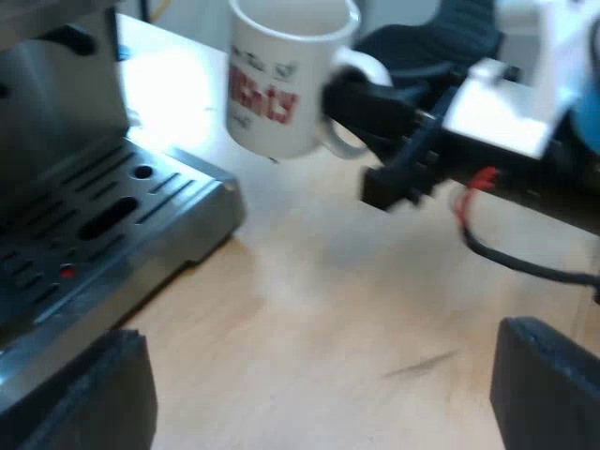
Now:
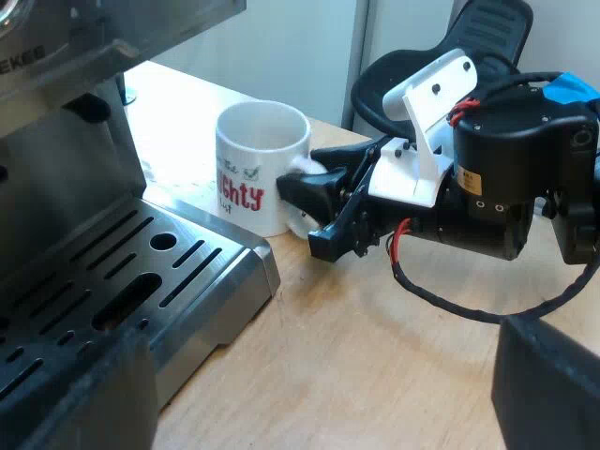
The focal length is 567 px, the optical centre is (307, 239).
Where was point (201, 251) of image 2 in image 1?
[176, 181]
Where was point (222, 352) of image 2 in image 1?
[193, 268]
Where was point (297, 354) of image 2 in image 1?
[258, 275]
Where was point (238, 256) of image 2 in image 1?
[209, 187]
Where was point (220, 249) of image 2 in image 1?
[194, 181]
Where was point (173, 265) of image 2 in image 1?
[151, 191]
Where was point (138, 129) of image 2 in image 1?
[130, 81]
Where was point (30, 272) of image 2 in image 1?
[26, 191]
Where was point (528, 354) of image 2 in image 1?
on the gripper
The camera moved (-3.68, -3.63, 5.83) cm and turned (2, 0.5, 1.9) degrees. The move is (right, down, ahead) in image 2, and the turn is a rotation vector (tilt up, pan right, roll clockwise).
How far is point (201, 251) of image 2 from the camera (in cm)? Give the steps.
In image 1: (176, 181)
Lens distortion: small
With the camera's turn undone = (176, 181) rotated by (-2, -0.5, -1.9) degrees = (170, 205)
Shift in y = 205 − 251 = -46 px
Pixels from centre = 205 − 239 = -34 px
Depth = (focal length × move down − pixels from centre × move ahead) / shift = (567 × (-3.63) − (-34) × 5.83) / (-46) = (-2058.21 − (-198.22)) / (-46) = -1859.99 / (-46) = 40.4 cm
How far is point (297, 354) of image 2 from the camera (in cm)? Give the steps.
In image 1: (258, 275)
Lens distortion: small
With the camera's turn undone = (258, 275) rotated by (-2, -0.5, -1.9) degrees = (254, 297)
Shift in y = 297 − 354 = -57 px
Pixels from centre = 297 − 239 = 58 px
Depth = (focal length × move down − pixels from centre × move ahead) / shift = (567 × (-3.63) − 58 × 5.83) / (-57) = (-2058.21 − 338.14) / (-57) = -2396.35 / (-57) = 42.0 cm
